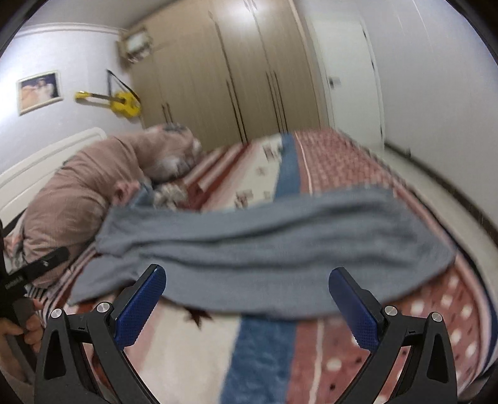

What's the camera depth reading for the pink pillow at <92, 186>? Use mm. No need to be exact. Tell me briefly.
Roughly 597 millimeters.

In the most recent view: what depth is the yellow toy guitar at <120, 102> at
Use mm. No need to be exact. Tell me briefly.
About 1709 millimeters.

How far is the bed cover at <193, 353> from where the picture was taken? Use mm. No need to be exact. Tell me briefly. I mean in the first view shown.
192 millimeters from the camera.

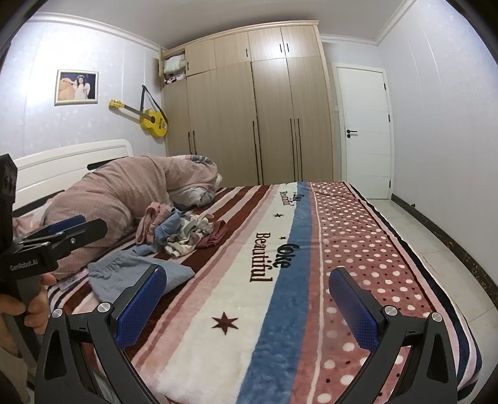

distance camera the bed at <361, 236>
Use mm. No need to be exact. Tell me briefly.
Roughly 567 millimeters.

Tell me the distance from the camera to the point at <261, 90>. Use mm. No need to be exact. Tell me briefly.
1975 millimeters from the camera.

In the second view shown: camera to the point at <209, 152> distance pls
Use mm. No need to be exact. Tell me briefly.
Looks like 2332 millimeters.

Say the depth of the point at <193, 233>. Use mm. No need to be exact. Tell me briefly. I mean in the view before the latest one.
Roughly 419 millimeters from the viewpoint.

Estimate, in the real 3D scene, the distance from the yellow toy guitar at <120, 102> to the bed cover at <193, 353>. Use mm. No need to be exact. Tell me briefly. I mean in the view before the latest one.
approx 2502 millimeters

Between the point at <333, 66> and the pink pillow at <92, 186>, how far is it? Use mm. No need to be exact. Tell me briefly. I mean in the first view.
Straight line: 2825 millimeters.

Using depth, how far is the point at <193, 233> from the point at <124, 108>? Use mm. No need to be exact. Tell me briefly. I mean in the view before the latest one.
approx 2240 millimeters

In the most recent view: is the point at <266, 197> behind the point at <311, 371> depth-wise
yes

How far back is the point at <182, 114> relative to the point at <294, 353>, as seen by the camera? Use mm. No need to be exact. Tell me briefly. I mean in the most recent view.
Around 2031 millimeters, I think.

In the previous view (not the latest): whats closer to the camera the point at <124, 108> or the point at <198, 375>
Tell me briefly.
The point at <198, 375> is closer to the camera.

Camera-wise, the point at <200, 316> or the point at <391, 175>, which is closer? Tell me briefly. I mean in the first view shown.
The point at <200, 316> is in front.

